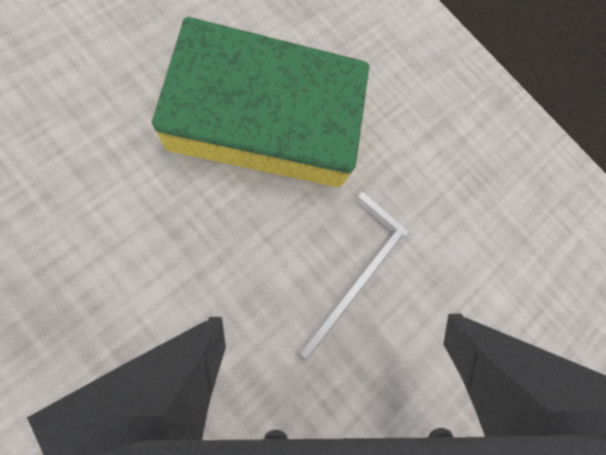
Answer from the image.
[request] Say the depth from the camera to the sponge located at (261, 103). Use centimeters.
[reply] Roughly 15.7 cm from the viewpoint.
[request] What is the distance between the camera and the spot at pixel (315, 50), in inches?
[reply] 6.6 in from the camera.
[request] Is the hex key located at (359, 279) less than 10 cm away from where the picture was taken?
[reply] No.
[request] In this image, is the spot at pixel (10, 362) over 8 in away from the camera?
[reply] No.
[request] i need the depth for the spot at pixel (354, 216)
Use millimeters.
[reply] Looks like 179 mm.
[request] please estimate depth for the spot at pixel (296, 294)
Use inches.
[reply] About 6.5 in.
